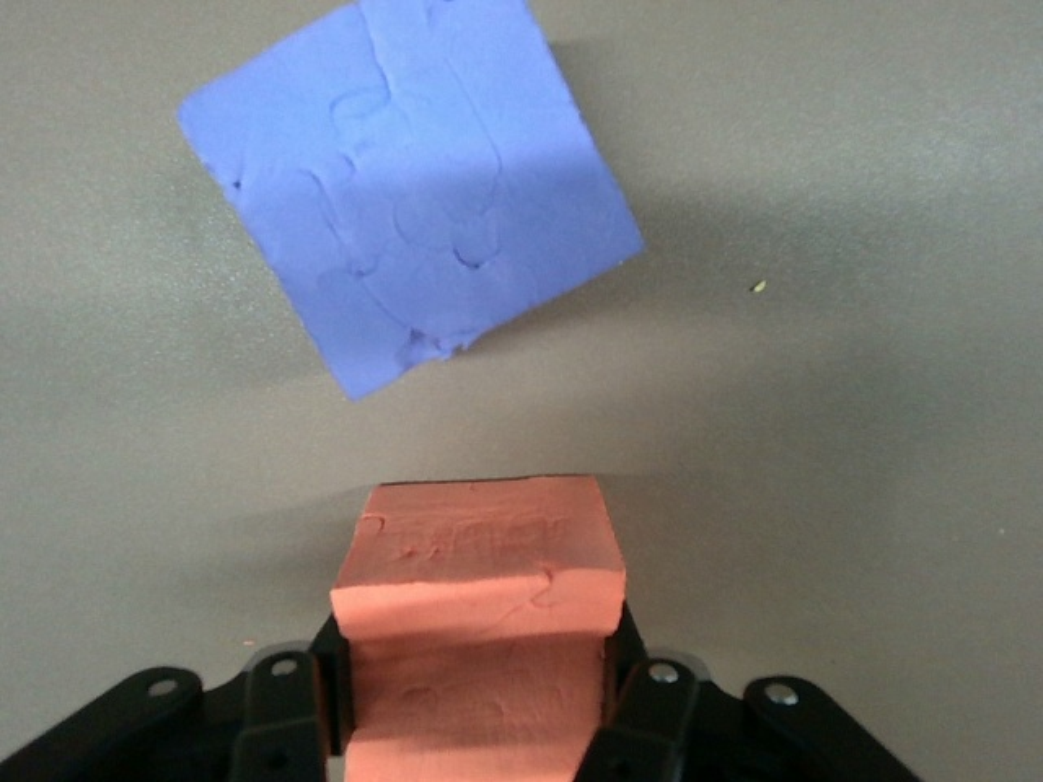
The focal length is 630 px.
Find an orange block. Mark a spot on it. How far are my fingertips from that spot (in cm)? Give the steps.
Where the fingertips would meet: at (487, 636), depth ≈ 16.4 cm
Orange block: at (476, 593), depth ≈ 12.5 cm
Forward = object depth − fingertip depth = 12.5 − 16.4 = -3.9 cm
Right of the fingertips ≈ 0.0 cm
Down from the fingertips ≈ -2.3 cm
Straight-line distance = √(forward² + right² + down²) = √((-3.9)² + 0.0² + (-2.3)²) = 4.5 cm
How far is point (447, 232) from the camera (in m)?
0.110
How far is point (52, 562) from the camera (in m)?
0.182
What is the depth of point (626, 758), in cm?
8.6
